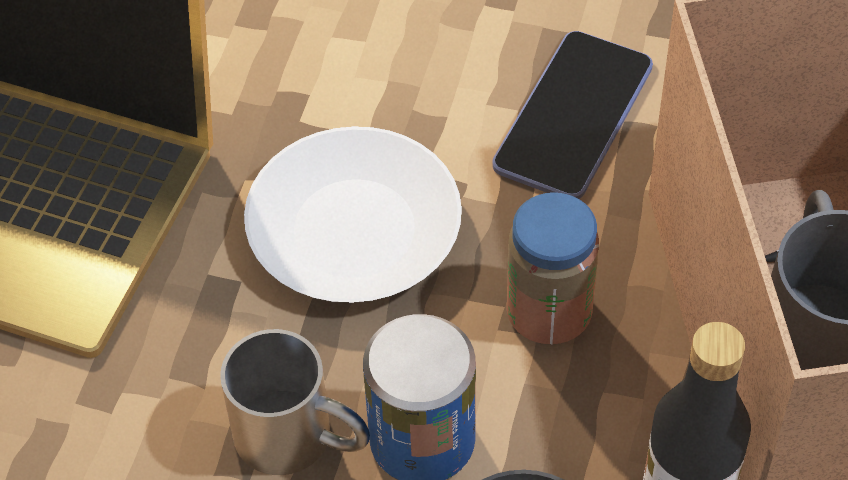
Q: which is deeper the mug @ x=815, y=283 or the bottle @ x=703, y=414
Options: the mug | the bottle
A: the mug
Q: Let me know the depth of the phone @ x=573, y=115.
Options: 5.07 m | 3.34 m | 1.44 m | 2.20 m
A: 1.44 m
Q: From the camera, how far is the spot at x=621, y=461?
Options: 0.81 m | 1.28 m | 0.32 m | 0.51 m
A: 1.28 m
